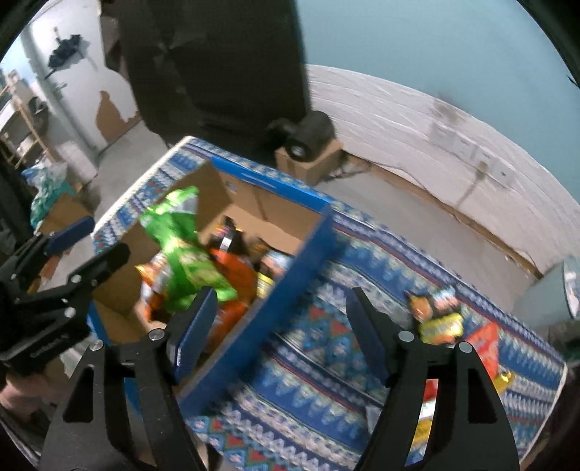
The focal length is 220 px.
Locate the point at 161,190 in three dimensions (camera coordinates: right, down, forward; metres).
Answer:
(-0.290, -0.109, 0.485)

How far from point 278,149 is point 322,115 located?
23.2 centimetres

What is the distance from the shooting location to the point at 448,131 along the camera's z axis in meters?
0.509

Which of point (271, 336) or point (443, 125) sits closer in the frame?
point (271, 336)

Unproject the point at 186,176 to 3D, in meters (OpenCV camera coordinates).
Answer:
(-0.148, -0.091, 0.323)

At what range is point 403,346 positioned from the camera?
0.210ft

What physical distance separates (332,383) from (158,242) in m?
0.257

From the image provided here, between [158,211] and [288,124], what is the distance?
0.698 metres

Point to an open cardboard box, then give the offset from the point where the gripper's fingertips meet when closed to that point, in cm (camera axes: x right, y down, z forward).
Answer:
(301, 254), offset (1.9, -1.8, 8.4)

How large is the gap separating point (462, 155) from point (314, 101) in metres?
0.619

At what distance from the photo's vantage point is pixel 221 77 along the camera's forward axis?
50.3 cm

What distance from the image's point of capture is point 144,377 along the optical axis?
0.050 meters

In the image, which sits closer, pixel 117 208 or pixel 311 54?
pixel 117 208

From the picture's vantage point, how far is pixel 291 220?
1.034 feet

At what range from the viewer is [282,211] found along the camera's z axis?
0.316 meters

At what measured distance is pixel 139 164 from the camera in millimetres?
1335

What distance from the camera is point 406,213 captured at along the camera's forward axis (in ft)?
2.487
